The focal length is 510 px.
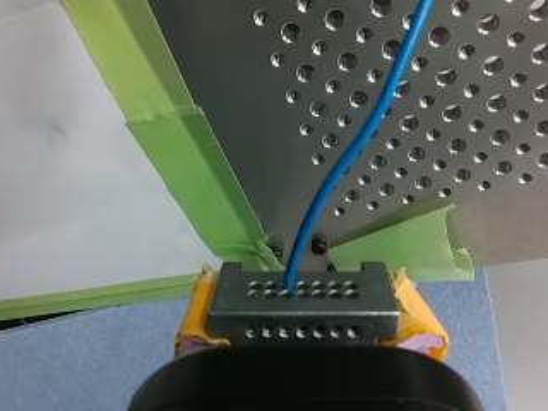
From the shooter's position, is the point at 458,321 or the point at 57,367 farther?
the point at 57,367

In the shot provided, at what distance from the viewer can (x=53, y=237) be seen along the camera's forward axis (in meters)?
0.36

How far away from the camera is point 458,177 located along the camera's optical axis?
27.7cm

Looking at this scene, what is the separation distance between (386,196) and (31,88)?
0.20m

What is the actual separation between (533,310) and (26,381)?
448mm

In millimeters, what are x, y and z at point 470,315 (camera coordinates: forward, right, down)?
(399, 154, 87)

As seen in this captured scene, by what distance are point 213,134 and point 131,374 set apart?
27.3 centimetres

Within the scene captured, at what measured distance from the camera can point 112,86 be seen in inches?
10.40

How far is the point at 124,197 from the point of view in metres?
0.32

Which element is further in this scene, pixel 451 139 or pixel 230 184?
pixel 230 184

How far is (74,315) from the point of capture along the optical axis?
0.43 meters

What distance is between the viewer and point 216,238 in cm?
34.1

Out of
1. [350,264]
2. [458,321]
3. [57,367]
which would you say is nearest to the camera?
[350,264]

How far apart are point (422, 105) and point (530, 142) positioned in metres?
0.06

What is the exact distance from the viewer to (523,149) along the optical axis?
0.851ft

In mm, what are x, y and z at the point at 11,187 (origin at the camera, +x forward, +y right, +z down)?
(331, -164, -11)

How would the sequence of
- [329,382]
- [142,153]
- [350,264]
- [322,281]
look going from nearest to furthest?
1. [329,382]
2. [322,281]
3. [142,153]
4. [350,264]

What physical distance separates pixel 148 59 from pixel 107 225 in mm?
136

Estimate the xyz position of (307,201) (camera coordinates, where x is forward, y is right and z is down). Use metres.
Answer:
(0.302, 0.020, -0.003)

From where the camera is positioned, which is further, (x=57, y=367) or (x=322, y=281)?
(x=57, y=367)

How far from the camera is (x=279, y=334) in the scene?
4.32 inches

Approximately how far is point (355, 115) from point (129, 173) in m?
0.14

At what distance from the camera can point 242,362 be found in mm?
88
